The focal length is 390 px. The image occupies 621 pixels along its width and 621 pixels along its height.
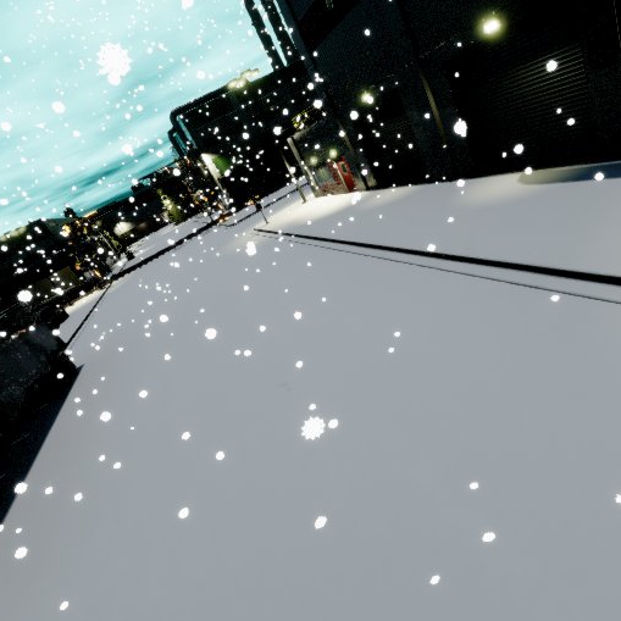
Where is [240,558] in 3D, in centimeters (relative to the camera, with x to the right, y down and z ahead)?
(-97, 351, 568)

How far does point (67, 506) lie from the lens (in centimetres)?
927

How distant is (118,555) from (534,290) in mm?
9077

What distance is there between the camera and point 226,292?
1958 cm

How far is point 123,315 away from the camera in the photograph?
27606 millimetres

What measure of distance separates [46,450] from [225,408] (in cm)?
725

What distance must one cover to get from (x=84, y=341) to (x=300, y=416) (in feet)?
76.2

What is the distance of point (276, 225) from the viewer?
28807 millimetres

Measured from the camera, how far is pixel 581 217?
859cm

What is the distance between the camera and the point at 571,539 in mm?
3834

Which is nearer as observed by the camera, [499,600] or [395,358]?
[499,600]

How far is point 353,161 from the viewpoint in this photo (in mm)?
23023

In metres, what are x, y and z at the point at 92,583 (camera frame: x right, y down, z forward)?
(-3.58, 4.50, 6.76)

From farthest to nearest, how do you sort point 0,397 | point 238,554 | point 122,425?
point 0,397, point 122,425, point 238,554

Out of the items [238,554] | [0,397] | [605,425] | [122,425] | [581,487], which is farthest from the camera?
[0,397]

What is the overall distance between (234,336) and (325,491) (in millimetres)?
8386

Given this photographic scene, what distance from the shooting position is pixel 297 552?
5.31 meters

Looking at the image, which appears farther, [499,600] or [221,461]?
[221,461]

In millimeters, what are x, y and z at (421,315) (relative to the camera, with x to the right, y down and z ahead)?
(2579, 104, 8872)

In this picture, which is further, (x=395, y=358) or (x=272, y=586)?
(x=395, y=358)

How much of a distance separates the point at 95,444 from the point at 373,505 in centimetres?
931

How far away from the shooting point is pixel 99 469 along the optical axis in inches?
397

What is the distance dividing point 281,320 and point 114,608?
815 centimetres
